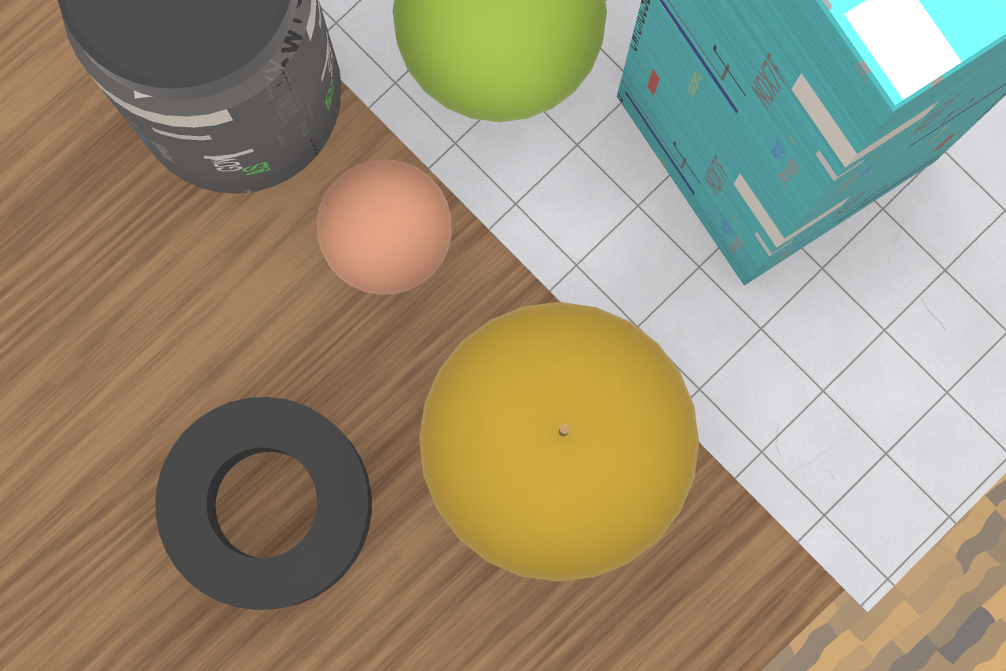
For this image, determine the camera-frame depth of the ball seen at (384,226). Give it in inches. 21.5 in
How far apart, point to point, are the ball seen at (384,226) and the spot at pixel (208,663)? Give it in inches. 5.5 in
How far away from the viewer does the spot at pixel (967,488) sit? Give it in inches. 22.7 in
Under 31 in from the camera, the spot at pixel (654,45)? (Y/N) Y
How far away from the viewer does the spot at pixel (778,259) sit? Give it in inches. 22.3 in
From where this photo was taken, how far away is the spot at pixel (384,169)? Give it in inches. 21.8 in
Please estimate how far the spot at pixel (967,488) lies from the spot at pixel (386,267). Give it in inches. 7.3 in
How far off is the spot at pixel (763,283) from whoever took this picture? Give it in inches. 23.0 in
